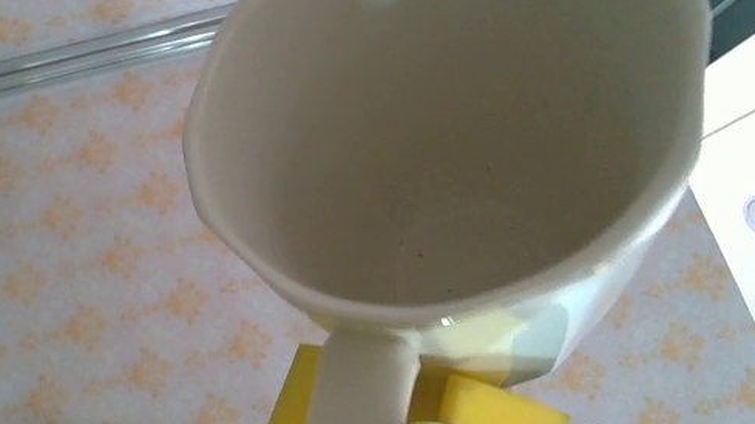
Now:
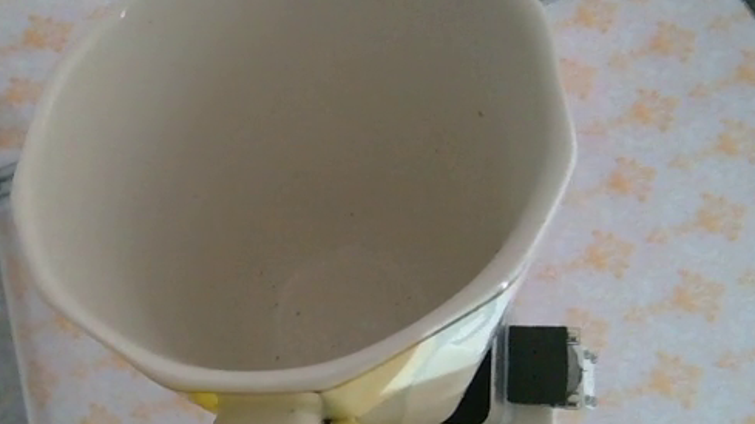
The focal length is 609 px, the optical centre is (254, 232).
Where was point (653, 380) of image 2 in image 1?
hidden
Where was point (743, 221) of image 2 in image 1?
hidden
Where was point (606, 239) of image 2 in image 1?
hidden
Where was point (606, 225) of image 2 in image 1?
hidden
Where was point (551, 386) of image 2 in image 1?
moved
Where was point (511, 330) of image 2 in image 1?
moved
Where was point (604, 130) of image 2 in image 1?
hidden
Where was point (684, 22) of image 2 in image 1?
hidden
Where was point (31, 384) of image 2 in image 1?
out of view
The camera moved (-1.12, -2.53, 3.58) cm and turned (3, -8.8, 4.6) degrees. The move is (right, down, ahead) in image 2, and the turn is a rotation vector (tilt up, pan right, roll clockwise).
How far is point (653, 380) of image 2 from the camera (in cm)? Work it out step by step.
In image 1: hidden, so can't triangulate
Depth by eye: about 63.1 cm
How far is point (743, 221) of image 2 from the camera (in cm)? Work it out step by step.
In image 1: hidden, so can't triangulate
Depth by eye: about 65.5 cm
